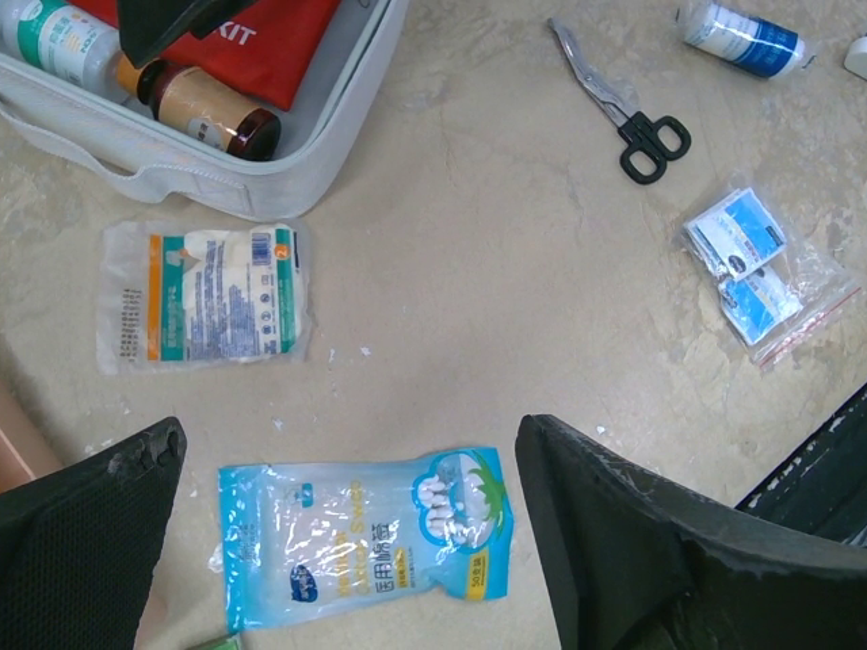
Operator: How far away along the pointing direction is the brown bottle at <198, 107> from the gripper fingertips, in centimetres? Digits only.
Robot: 25
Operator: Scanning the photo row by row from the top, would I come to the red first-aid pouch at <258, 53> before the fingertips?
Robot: yes
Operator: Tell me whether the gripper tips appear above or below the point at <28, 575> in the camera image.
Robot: above
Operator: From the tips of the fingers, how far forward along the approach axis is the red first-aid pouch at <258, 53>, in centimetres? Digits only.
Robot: 31
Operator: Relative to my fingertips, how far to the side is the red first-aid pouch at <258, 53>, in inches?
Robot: left: 3
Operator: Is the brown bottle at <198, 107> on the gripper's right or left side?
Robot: left
